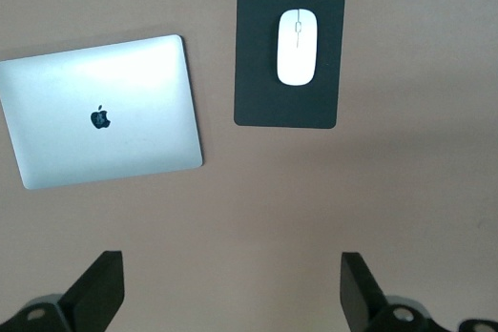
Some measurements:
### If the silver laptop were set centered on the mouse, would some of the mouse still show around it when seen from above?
No.

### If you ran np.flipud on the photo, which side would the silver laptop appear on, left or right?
Left.

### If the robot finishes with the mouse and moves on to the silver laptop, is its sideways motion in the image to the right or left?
Left.

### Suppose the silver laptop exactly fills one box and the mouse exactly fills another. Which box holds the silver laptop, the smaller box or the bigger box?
The bigger box.

